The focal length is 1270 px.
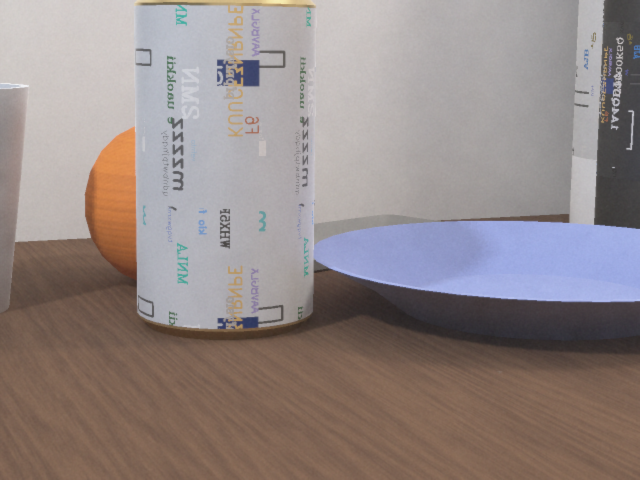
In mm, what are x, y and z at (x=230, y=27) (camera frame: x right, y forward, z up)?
(-30, 431, 72)

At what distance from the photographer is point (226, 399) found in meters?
0.380

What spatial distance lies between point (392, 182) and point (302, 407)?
0.374m

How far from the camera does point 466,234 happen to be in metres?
0.585

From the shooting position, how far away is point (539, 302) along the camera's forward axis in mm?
422

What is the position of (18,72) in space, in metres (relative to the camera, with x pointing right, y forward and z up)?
(-0.153, 0.643, 0.085)

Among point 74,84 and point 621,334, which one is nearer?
point 621,334

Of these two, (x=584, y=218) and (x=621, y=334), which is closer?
(x=621, y=334)

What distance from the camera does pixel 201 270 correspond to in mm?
445

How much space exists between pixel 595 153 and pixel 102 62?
0.275 meters

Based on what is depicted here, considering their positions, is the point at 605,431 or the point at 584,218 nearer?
the point at 605,431

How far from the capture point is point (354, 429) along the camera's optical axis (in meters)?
0.352

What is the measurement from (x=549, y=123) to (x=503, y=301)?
363 millimetres

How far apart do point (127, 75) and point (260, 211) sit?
0.247 metres

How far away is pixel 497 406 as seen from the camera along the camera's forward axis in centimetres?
37.6

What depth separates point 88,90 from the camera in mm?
658

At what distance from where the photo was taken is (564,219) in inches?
29.88

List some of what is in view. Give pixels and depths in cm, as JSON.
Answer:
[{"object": "can", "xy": [225, 166], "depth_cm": 43.8}]
